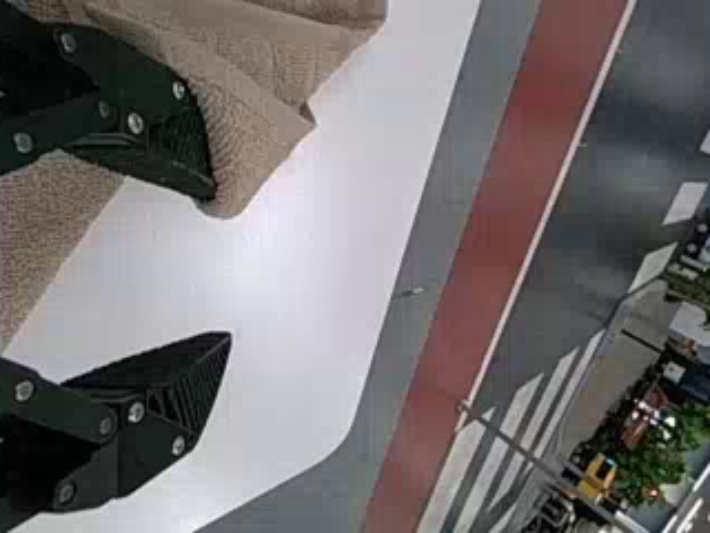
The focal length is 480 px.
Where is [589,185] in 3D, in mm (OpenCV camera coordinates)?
(1554, -538, 3056)

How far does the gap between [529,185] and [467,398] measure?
157.6cm

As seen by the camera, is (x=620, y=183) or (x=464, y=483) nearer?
(x=620, y=183)

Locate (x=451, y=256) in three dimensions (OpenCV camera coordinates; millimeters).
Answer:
(446, -46, 2184)

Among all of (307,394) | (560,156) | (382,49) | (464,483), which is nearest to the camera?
(382,49)

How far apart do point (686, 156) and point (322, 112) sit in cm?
578.6

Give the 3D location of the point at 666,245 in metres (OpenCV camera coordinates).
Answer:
(4.341, -0.293, 6.298)

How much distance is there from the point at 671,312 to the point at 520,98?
25.798 ft

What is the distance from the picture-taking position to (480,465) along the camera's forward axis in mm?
4304

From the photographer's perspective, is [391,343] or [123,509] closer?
[123,509]

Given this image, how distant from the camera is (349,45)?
0.27 m

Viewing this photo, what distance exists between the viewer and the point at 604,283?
4.60 metres

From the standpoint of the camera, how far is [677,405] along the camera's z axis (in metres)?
9.76

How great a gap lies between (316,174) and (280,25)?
0.11 m

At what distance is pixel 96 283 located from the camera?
263 mm

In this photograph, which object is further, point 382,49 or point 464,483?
point 464,483

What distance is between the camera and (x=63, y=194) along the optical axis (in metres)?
0.21

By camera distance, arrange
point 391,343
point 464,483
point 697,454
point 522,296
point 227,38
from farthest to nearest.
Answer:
point 697,454
point 464,483
point 522,296
point 391,343
point 227,38

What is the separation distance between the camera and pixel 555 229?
2999mm

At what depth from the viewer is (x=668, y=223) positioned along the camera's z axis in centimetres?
574.1

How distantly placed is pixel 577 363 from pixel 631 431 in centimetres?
509.8

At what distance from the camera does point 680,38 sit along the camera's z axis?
3.07 meters

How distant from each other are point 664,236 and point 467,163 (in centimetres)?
537.6
